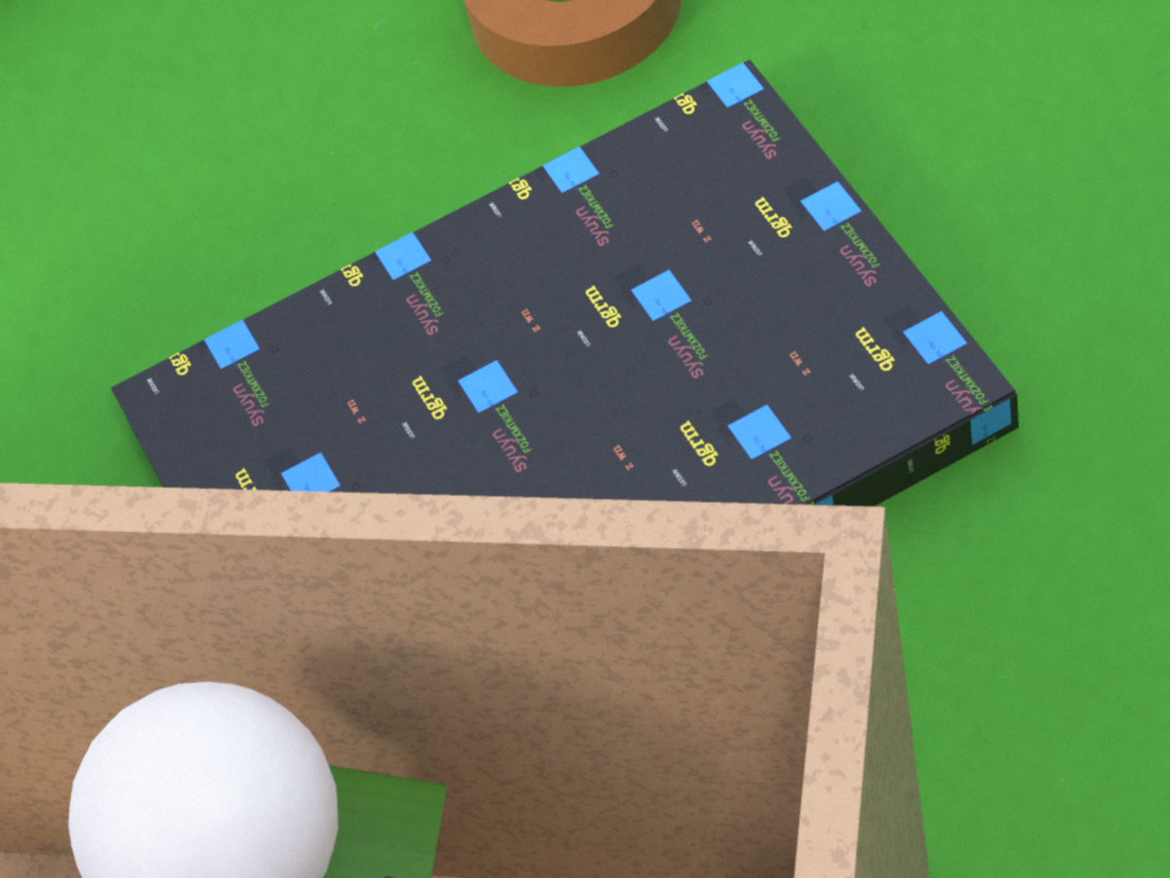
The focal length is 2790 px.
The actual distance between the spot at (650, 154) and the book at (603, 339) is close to 0.067 meters.
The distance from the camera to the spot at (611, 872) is 0.701 meters.
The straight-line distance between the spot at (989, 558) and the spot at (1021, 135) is 0.146 meters.
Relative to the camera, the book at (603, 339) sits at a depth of 0.786 meters.
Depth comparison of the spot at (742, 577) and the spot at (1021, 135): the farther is the spot at (1021, 135).
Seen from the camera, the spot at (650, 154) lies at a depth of 0.821 meters.
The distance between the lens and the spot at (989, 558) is 0.747 meters.
